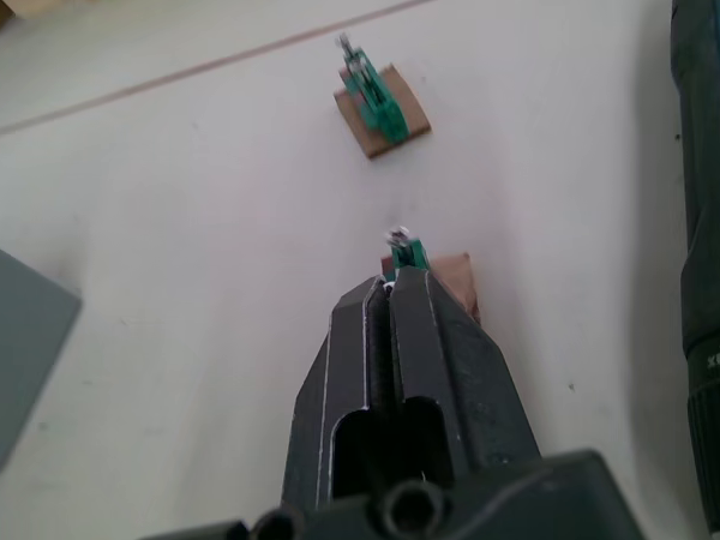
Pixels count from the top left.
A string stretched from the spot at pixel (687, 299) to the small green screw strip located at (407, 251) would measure 61 mm.
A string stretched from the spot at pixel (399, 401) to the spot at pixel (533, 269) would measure 71 mm.
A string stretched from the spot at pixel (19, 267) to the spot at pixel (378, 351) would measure 150 mm.
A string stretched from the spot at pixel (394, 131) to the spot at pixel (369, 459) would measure 117 mm.
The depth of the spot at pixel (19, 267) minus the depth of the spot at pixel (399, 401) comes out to 95 mm.
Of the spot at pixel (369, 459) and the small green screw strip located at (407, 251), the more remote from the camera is the small green screw strip located at (407, 251).
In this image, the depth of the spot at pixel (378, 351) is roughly 72 mm.
